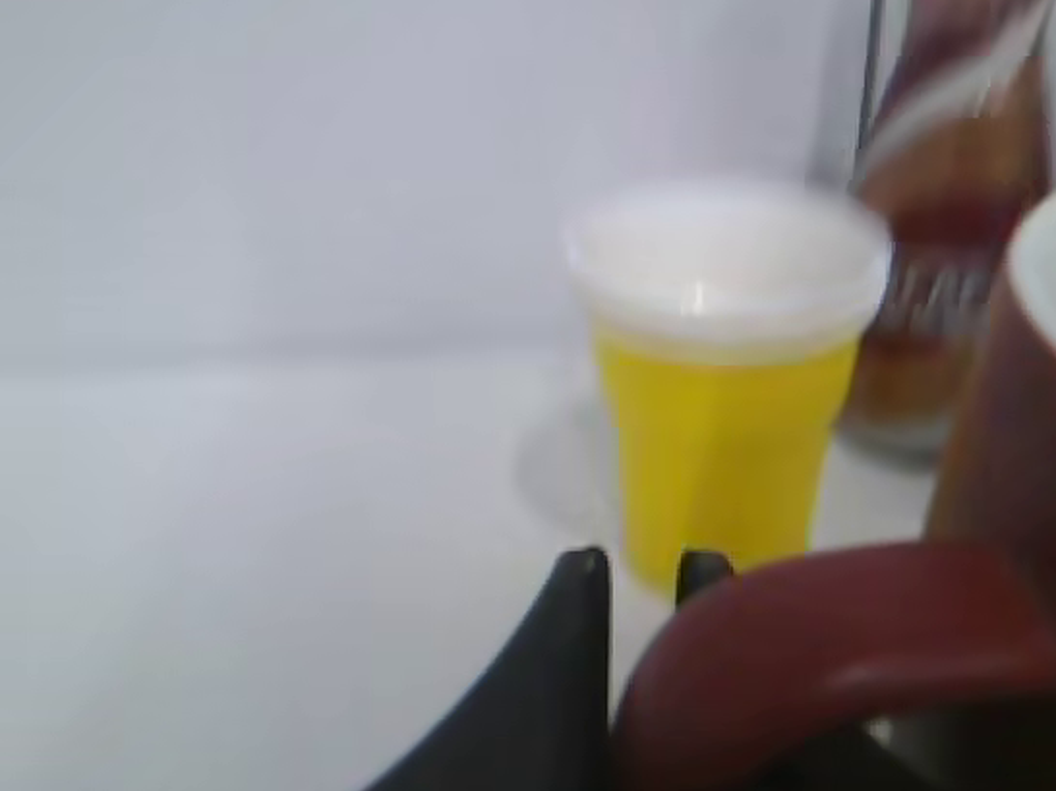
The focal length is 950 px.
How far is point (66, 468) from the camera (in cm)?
28.6
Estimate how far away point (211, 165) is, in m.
0.303
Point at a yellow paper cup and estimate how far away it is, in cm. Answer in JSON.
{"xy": [732, 291], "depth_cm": 23.5}
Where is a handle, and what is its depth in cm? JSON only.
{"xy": [801, 648], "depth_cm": 6.7}
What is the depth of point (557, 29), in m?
0.291
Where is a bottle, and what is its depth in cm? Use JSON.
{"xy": [956, 153], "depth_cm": 24.0}
